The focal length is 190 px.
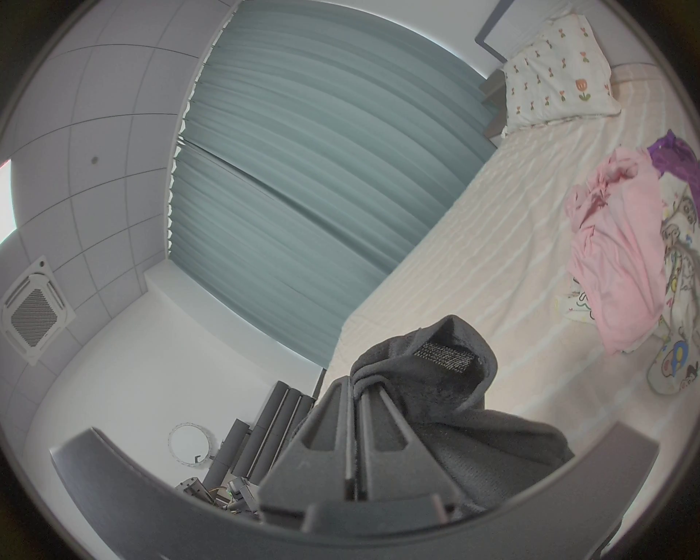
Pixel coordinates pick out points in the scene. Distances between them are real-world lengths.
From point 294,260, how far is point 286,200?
55.4cm

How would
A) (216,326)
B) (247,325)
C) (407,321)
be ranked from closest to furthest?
(407,321) < (216,326) < (247,325)

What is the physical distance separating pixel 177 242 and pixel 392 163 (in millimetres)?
2715

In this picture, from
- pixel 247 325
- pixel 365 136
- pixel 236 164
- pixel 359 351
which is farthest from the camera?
pixel 247 325

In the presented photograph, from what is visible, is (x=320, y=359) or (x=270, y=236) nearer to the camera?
(x=270, y=236)

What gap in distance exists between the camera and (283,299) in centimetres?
201.7

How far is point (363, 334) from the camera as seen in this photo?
1001 millimetres

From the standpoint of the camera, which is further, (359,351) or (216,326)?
(216,326)

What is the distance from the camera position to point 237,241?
175.2 centimetres

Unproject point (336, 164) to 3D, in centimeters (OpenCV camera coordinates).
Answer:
(-9.4, -83.4, 123.6)

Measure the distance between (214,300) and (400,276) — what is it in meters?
2.457

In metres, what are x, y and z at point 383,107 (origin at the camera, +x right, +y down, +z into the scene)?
(0.228, -1.147, 0.969)

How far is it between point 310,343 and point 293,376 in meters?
0.495

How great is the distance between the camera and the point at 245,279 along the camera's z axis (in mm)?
1986

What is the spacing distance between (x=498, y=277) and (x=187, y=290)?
308.5cm

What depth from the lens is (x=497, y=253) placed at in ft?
1.434

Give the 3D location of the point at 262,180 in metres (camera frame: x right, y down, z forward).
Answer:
(-0.731, -0.840, 1.388)

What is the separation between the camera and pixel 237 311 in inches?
90.50

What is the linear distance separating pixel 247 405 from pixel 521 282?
8.956 ft

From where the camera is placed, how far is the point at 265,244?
170.7cm

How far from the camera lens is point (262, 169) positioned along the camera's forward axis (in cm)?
134.0

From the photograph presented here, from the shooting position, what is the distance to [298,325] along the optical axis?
2183 millimetres

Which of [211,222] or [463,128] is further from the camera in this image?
[211,222]
